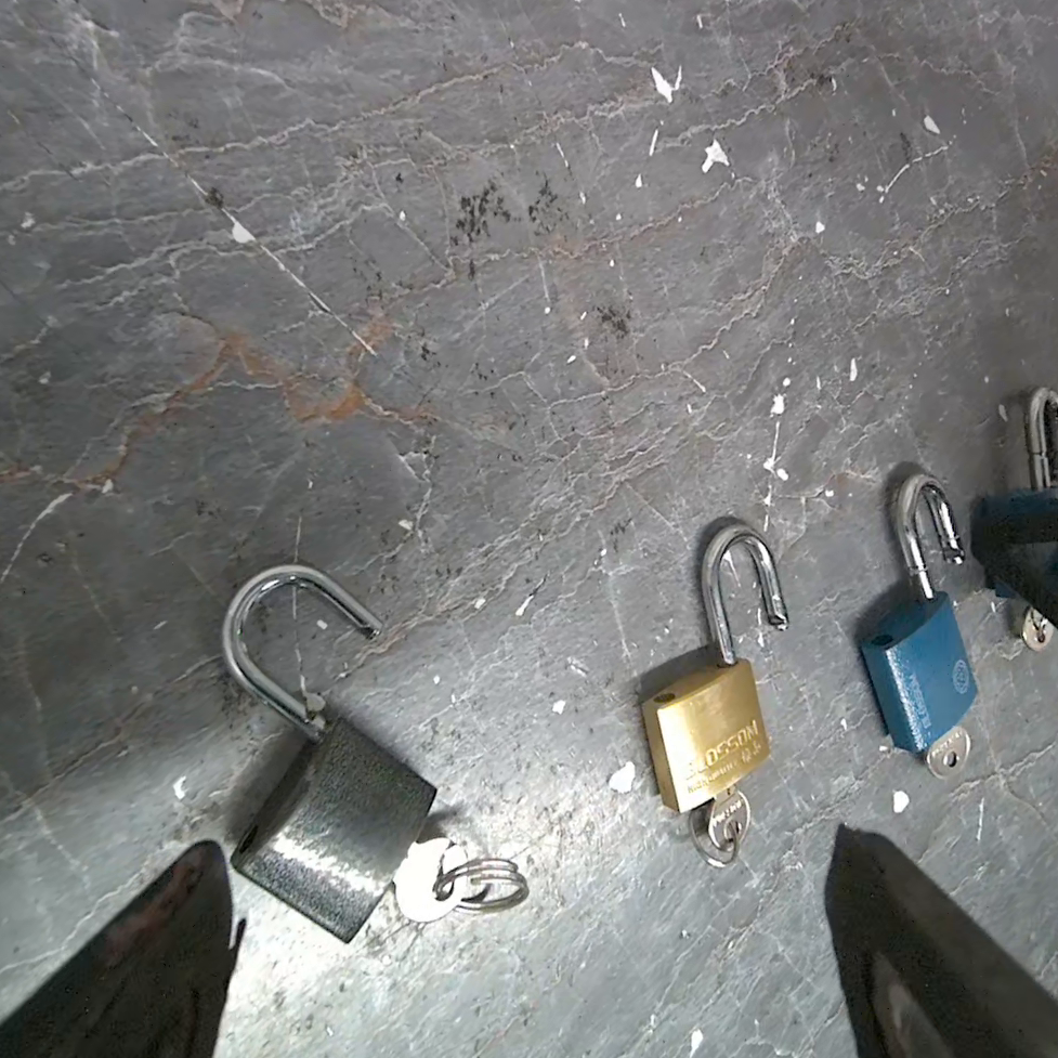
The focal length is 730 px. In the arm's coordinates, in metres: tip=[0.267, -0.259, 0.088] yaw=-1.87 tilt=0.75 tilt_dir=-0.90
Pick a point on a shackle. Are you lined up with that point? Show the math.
Shackle: pixel (732, 533)
Going straight down, the gripper lands at: (385, 774)
Gap right in the picture ≈ 0.100 m
Gap up in the picture ≈ 0.050 m
Picture right, in the arm's axes = (cos(yaw), sin(yaw)) = (cos(-1.87), sin(-1.87)) = (-0.295, -0.956)
Picture up, in the arm's axes = (-sin(yaw), cos(yaw)) = (0.956, -0.295)
Move = gap right · picture right + gap up · picture up = 0.100 · (-0.295, -0.956) + 0.050 · (0.956, -0.295) = (0.018, -0.110) m
Target = tip + move = (0.267, -0.259) + (0.018, -0.110) = (0.285, -0.369) m
Length of the move = √(0.018² + (-0.110)²) = 0.111 m
Lined up (within 0.02 m)? 0.111 ≥ 0.02, so no
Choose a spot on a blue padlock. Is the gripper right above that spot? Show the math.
Blue padlock: pixel (921, 674)
Going straight down, the gripper lands at: (385, 774)
Gap right in the picture ≈ 0.171 m
Gap up in the picture ≈ 0.010 m
Picture right, in the arm's axes = (cos(yaw), sin(yaw)) = (cos(-1.87), sin(-1.87)) = (-0.295, -0.956)
Picture up, in the arm's axes = (-sin(yaw), cos(yaw)) = (0.956, -0.295)
Move = gap right · picture right + gap up · picture up = 0.171 · (-0.295, -0.956) + 0.010 · (0.956, -0.295) = (-0.041, -0.166) m
Target = tip + move = (0.267, -0.259) + (-0.041, -0.166) = (0.226, -0.425) m
Length of the move = √((-0.041)² + (-0.166)²) = 0.171 m
Lined up (within 0.02 m)? 0.171 ≥ 0.02, so no
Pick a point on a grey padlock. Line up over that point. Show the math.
Grey padlock: pixel (328, 840)
Going straight down, the gripper lands at: (385, 774)
Gap right in the picture ≈ -0.013 m
Gap up in the picture ≈ -0.010 m
Picture right, in the arm's axes = (cos(yaw), sin(yaw)) = (cos(-1.87), sin(-1.87)) = (-0.295, -0.956)
Picture up, in the arm's axes = (-sin(yaw), cos(yaw)) = (0.956, -0.295)
Move = gap right · picture right + gap up · picture up = -0.013 · (-0.295, -0.956) + (-0.010) · (0.956, -0.295) = (-0.006, 0.015) m
Target = tip + move = (0.267, -0.259) + (-0.006, 0.015) = (0.261, -0.244) m
Length of the move = √((-0.006)² + 0.015²) = 0.016 m
Already lined up (within 0.02 m)? 0.016 < 0.02, so yes
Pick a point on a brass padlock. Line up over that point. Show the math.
Brass padlock: pixel (704, 722)
Going straight down, the gripper lands at: (385, 774)
Gap right in the picture ≈ 0.085 m
Gap up in the picture ≈ 0.002 m
Picture right, in the arm's axes = (cos(yaw), sin(yaw)) = (cos(-1.87), sin(-1.87)) = (-0.295, -0.956)
Picture up, in the arm's axes = (-sin(yaw), cos(yaw)) = (0.956, -0.295)
Move = gap right · picture right + gap up · picture up = 0.085 · (-0.295, -0.956) + 0.002 · (0.956, -0.295) = (-0.023, -0.082) m
Target = tip + move = (0.267, -0.259) + (-0.023, -0.082) = (0.244, -0.341) m
Length of the move = √((-0.023)² + (-0.082)²) = 0.085 m
Already lined up (within 0.02 m)? 0.085 ≥ 0.02, so no
